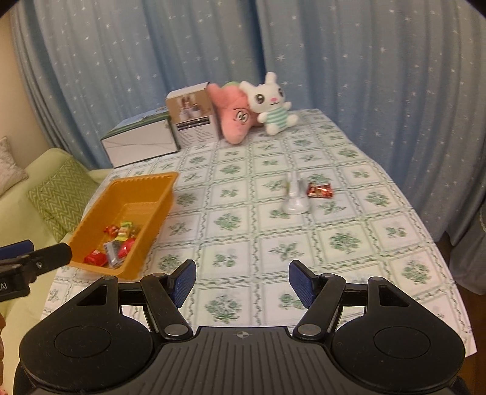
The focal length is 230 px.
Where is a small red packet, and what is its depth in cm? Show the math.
Location: (319, 190)
Edges: (306, 190), (333, 191)
Apparent size = sqrt((333 - 306)^2 + (191 - 190)^2) = 27 px
True size ≈ 5.3 cm
Distance = focal length * true size / apparent size = 230 * 5.3 / 27 = 45.1 cm
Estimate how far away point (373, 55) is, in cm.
60.2
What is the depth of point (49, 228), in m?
1.005
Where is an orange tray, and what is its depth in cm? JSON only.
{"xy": [143, 185], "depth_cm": 51.1}
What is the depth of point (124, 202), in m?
0.544
